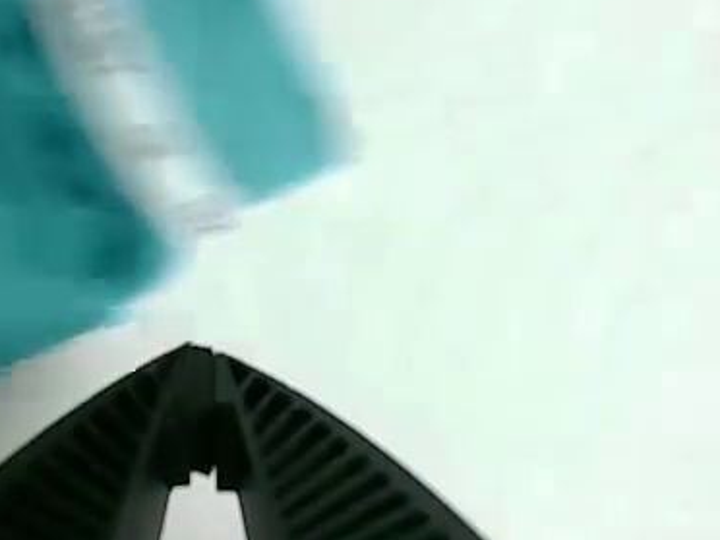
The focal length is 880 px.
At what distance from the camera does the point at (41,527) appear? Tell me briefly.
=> Its depth is about 90 mm.
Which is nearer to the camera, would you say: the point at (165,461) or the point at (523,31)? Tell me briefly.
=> Pretty sure it's the point at (165,461).
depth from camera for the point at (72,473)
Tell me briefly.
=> Depth: 99 mm.
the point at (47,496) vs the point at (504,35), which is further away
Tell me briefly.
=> It's the point at (504,35).
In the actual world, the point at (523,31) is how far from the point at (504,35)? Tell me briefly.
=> roughly 4 mm
